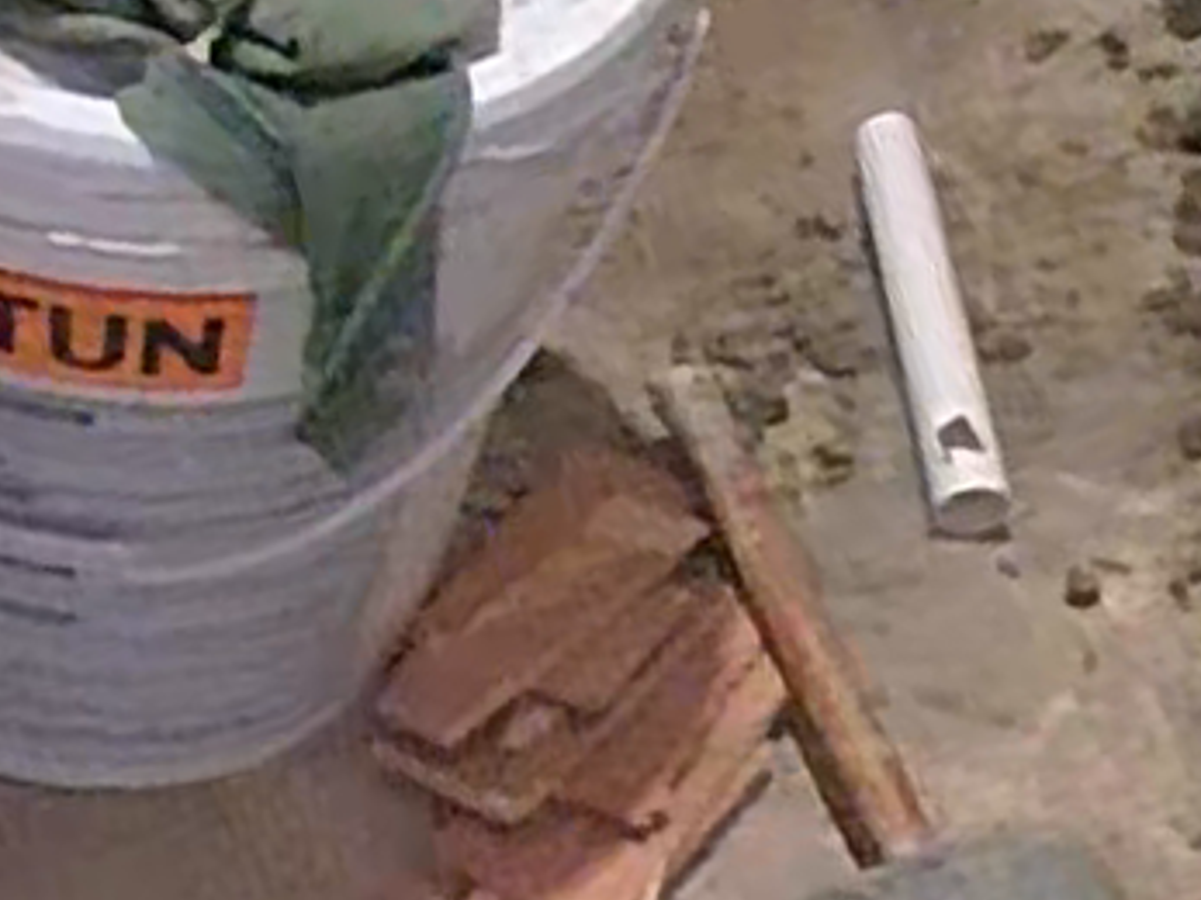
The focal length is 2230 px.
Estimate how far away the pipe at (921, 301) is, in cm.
98.2
